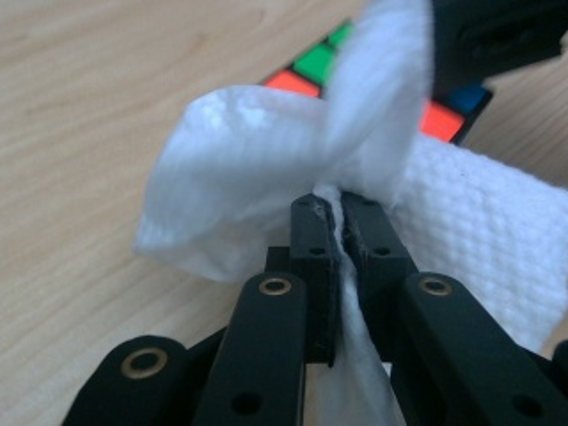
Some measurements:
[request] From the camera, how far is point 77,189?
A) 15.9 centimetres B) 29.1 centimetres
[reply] A) 15.9 centimetres
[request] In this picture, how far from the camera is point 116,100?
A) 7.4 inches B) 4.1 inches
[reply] A) 7.4 inches
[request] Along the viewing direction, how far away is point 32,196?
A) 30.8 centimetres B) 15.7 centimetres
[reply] B) 15.7 centimetres
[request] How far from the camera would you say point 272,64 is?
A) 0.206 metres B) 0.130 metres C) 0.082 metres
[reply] A) 0.206 metres
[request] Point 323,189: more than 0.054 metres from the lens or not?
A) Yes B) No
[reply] A) Yes
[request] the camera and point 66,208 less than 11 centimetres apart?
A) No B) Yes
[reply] A) No
